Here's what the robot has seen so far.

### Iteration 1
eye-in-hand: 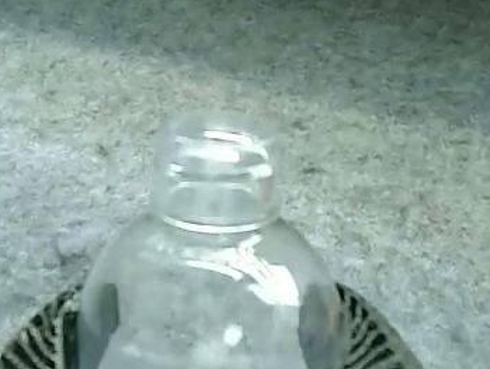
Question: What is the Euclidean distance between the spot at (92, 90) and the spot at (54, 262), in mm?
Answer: Roughly 99 mm.

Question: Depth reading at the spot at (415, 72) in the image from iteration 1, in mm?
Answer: The depth is 319 mm.

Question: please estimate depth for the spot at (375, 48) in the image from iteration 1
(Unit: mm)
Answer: It's roughly 330 mm from the lens.


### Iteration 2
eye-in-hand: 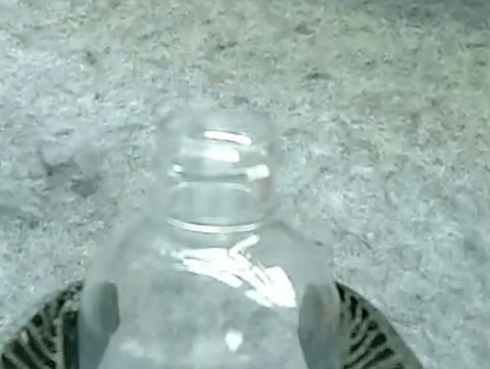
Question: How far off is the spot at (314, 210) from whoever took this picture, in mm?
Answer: I'd say 223 mm.

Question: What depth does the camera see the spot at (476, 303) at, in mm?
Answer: It's roughly 205 mm from the lens.

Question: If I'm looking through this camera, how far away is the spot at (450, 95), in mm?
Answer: 253 mm or so.

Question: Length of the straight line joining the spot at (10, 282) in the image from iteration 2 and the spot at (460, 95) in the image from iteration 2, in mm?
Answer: The distance is about 181 mm.


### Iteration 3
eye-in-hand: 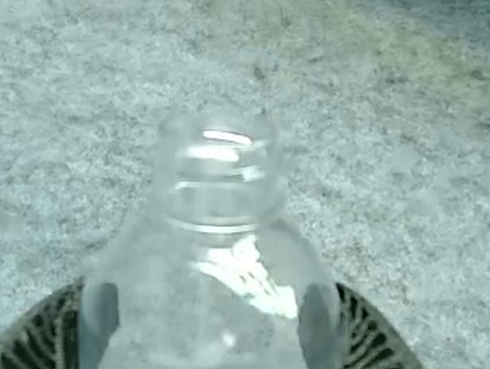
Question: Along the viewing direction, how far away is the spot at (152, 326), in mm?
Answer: Estimated at 104 mm.

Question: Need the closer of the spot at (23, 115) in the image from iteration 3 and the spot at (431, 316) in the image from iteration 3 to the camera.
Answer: The spot at (431, 316) in the image from iteration 3 is in front.

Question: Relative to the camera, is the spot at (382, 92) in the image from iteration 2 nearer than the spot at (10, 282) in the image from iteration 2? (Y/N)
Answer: N


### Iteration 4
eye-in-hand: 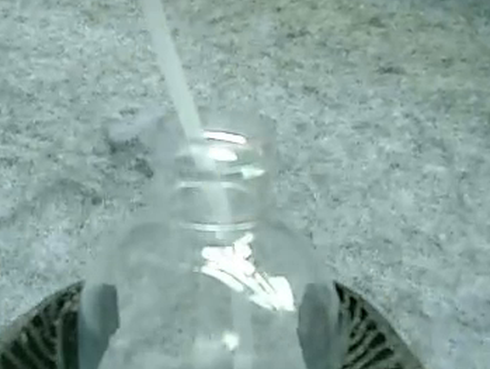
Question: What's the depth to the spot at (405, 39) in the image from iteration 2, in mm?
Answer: That's 270 mm.

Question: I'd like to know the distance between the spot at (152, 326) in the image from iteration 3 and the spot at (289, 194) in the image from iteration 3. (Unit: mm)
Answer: The distance is about 135 mm.

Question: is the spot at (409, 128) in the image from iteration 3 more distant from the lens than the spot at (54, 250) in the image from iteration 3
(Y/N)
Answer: Y

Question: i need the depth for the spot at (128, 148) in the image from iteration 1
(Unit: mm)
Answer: Approximately 284 mm.

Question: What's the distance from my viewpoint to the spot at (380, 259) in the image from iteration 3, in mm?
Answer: The spot at (380, 259) in the image from iteration 3 sits about 220 mm away.

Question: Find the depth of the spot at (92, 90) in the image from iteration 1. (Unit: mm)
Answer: About 308 mm from the camera.

